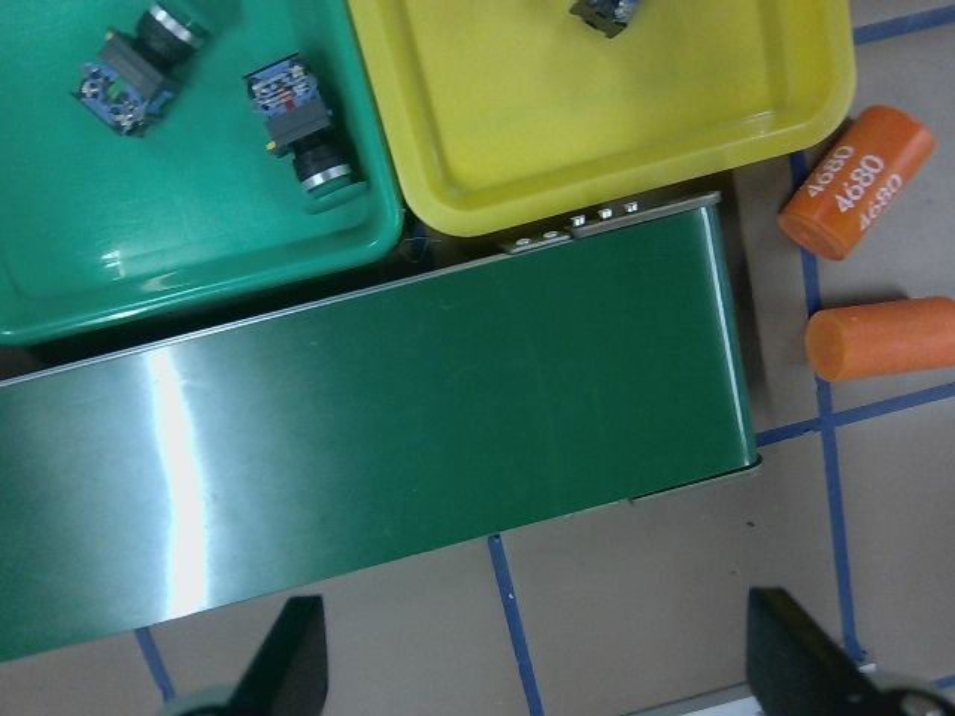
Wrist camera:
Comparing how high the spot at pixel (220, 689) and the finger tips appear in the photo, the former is lower.
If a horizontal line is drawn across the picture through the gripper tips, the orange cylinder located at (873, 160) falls above it.
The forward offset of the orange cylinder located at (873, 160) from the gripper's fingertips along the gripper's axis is 24.7cm.
